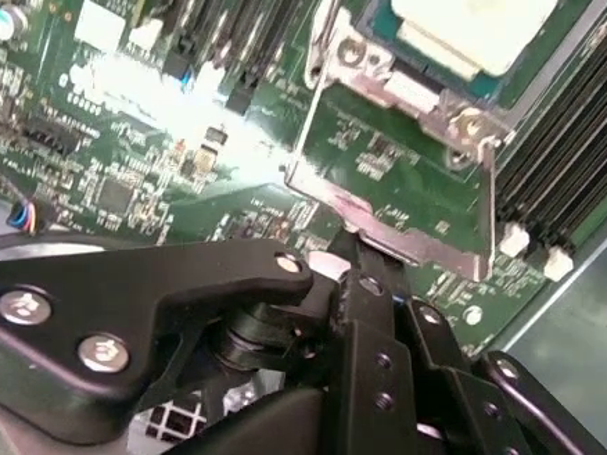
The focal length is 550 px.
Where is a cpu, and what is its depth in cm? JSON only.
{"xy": [485, 0], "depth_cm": 15.9}
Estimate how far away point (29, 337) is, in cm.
6.8
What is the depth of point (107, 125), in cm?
18.8
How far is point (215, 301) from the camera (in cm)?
9.9
